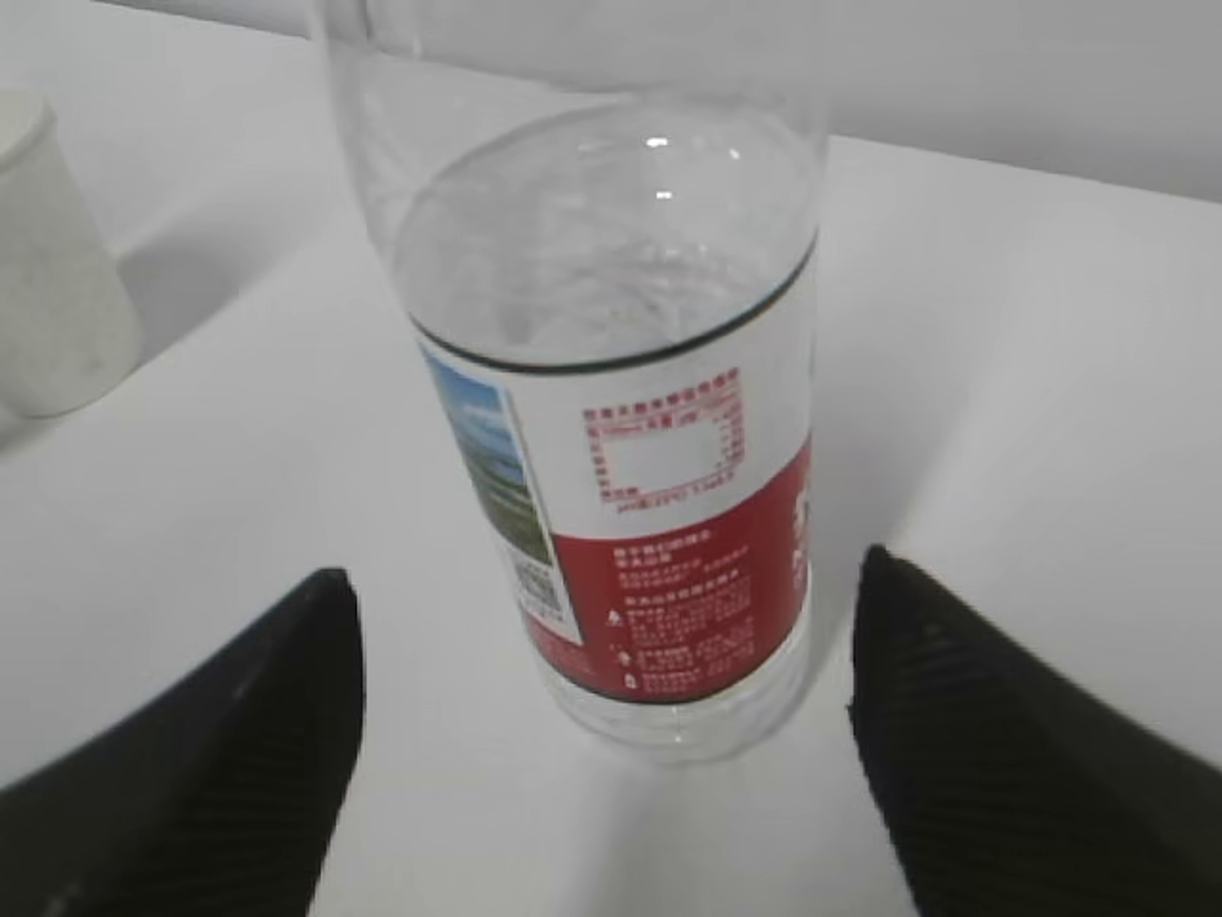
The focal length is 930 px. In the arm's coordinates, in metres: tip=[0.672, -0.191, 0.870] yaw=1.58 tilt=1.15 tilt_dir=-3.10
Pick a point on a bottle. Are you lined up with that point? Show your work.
Bottle: pixel (611, 423)
Going straight down, the gripper lands at: (637, 865)
Gap right in the picture ≈ 0.002 m
Gap up in the picture ≈ 0.025 m
Picture right, in the arm's axes = (cos(yaw), sin(yaw)) = (cos(1.58), sin(1.58)) = (-0.009, 1.000)
Picture up, in the arm's axes = (-sin(yaw), cos(yaw)) = (-1.000, -0.009)
Move = gap right * picture right + gap up * picture up = 0.002 * (-0.009, 1.000) + 0.025 * (-1.000, -0.009) = (-0.025, 0.002) m
New position = tip + move = (0.672, -0.191) + (-0.025, 0.002) = (0.647, -0.189) m
Length of the move = sqrt((-0.025)^2 + 0.002^2) = 0.025 m
Lined up (within 0.02 m)? 0.025 >= 0.02, so no
